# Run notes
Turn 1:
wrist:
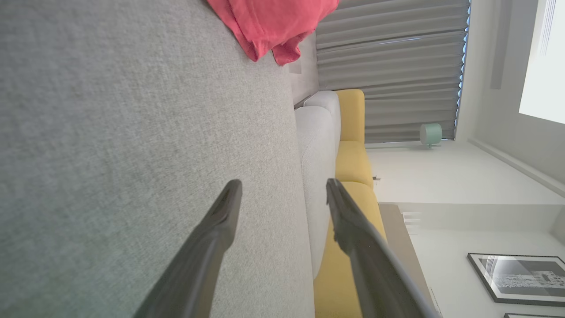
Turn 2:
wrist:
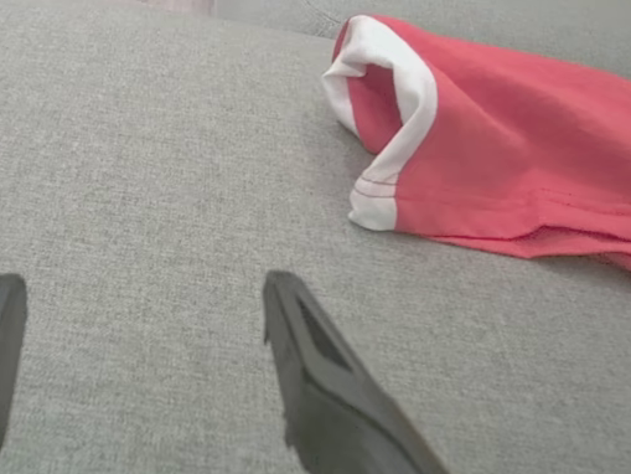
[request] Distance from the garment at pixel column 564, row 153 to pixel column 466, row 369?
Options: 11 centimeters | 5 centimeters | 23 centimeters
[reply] 11 centimeters
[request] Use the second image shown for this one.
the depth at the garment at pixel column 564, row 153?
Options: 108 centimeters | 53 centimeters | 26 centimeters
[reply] 26 centimeters
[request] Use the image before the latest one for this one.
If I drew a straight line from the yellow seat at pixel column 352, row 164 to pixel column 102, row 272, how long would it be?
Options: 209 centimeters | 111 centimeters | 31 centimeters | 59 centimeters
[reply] 209 centimeters
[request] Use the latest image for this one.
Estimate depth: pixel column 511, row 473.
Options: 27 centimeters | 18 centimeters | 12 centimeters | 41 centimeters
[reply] 18 centimeters
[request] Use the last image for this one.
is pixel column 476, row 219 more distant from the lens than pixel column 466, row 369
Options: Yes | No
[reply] Yes
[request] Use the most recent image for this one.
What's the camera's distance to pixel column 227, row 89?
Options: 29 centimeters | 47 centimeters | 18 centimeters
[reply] 29 centimeters
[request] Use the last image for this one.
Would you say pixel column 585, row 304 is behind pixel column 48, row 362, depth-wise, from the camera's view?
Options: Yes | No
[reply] Yes
